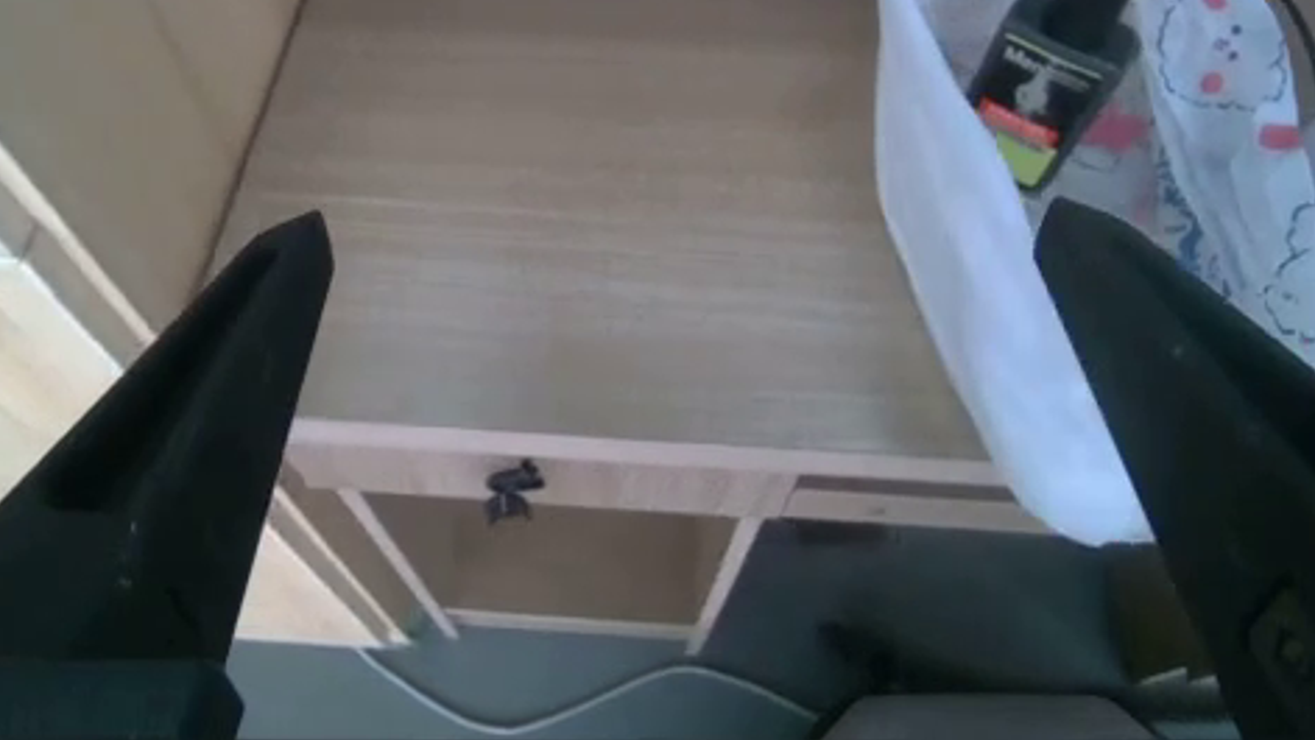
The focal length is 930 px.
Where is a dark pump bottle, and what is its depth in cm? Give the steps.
Pixel: (1062, 48)
Endpoints: (1003, 23), (1106, 95)
Span in the image = sqrt((1106 - 1003)^2 + (95 - 23)^2) = 126 px
Physical span ≈ 5.8 cm
Depth = focal length * physical span / span in the image = 930 * 5.8 / 126 = 42.8 cm
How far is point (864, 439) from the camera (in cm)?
41.4
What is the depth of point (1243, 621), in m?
0.087
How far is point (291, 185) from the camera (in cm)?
49.3
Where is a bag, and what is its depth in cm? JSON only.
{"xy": [1187, 163], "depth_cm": 45.9}
